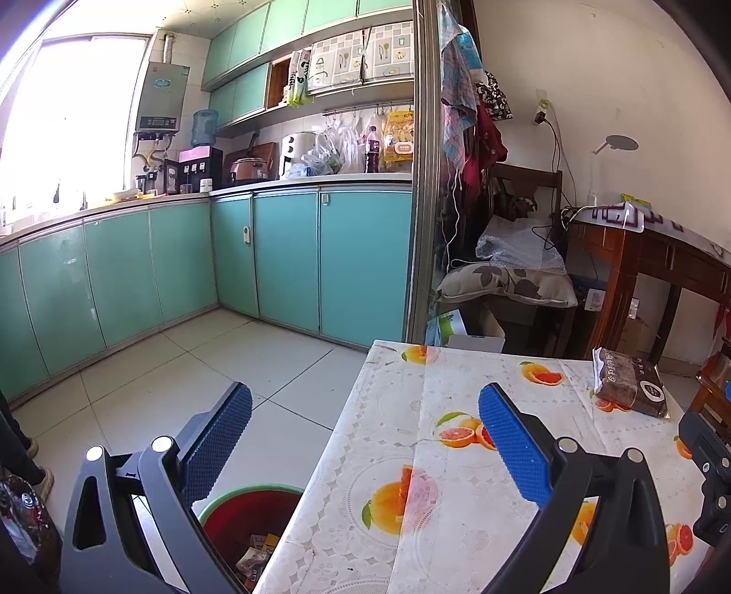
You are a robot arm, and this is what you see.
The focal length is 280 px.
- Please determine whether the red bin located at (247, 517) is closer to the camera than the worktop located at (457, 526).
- no
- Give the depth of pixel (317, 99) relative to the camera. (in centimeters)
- The camera is 125.9 centimeters from pixel (317, 99).
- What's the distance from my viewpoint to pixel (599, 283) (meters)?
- Somewhere near 0.983 meters.
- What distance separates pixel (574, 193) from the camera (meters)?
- 1.017 meters from the camera.
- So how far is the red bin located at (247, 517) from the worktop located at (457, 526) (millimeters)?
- Around 453 millimeters.
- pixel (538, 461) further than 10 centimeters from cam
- no
